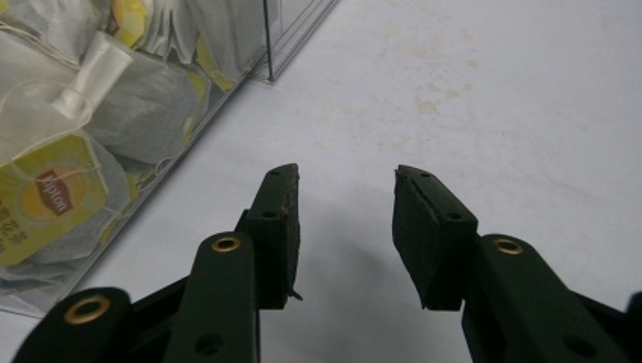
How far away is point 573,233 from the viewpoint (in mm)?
128

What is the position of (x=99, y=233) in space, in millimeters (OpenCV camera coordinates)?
(-72, 17, 107)

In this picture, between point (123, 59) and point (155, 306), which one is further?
point (123, 59)

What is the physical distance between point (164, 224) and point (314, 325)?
6.7 cm

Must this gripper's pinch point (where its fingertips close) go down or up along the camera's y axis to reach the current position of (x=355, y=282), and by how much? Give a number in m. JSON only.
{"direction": "down", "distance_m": 0.029}

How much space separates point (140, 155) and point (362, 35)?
0.146 m

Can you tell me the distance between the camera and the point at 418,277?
0.263ft

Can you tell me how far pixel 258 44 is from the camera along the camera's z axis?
162 millimetres

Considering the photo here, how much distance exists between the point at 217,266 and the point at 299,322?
0.181ft

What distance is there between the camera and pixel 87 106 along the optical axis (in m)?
0.091

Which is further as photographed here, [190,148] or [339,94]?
[339,94]

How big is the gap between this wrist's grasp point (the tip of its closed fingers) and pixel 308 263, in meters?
0.027

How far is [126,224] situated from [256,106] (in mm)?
77

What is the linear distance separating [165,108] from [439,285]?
106 mm

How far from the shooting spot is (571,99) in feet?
0.572

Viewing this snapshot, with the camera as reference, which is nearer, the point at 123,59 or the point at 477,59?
the point at 123,59

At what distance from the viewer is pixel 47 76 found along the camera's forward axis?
0.286 feet

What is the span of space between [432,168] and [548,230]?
51mm

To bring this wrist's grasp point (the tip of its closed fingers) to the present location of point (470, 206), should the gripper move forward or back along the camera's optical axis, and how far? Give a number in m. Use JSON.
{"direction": "forward", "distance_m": 0.021}

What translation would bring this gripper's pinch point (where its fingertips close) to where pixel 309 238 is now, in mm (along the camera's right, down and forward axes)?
(-13, 15, 11)

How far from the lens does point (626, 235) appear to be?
0.424 ft

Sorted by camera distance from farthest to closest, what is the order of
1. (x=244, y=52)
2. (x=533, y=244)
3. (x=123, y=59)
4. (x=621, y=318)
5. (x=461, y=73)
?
1. (x=461, y=73)
2. (x=244, y=52)
3. (x=533, y=244)
4. (x=123, y=59)
5. (x=621, y=318)

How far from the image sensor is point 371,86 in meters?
0.173

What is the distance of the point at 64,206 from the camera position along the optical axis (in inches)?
3.57

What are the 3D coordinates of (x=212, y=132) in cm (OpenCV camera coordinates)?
(-4.9, -2.2, 15.1)

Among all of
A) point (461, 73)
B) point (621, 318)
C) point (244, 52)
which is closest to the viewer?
point (621, 318)

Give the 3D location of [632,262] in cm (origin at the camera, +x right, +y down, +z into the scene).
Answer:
(11.7, 3.1, 12.3)
